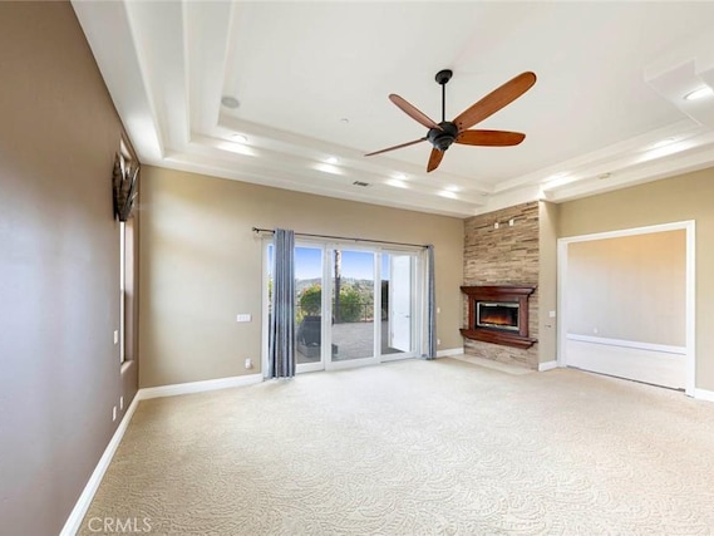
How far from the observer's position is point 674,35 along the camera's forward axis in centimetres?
264

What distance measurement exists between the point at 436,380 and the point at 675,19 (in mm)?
4729

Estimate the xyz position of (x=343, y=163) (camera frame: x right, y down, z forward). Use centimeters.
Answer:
(-21, -155, 499)

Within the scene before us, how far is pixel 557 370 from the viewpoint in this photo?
236 inches

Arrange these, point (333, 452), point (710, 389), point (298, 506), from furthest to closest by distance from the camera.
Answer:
point (710, 389)
point (333, 452)
point (298, 506)

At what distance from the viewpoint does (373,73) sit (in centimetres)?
312

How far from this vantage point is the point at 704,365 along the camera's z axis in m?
4.57

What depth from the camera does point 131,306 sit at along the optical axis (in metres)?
4.14

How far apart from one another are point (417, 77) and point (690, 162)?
4183 millimetres

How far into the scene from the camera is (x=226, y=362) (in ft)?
16.1

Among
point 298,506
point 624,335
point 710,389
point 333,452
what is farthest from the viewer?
point 624,335

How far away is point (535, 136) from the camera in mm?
4365

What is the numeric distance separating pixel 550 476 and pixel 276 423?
8.58ft

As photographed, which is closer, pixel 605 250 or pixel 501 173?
pixel 501 173

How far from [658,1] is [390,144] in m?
2.82

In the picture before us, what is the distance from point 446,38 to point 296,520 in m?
3.69

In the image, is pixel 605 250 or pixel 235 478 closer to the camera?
pixel 235 478

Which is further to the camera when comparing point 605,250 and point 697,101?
point 605,250

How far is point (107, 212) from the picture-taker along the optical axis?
2848 mm

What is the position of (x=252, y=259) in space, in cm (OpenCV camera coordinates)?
(-162, -14, 517)

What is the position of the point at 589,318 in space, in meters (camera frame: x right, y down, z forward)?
(6.26, 1.35, 9.06)

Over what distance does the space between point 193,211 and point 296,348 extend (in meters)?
2.65

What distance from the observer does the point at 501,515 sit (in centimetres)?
225
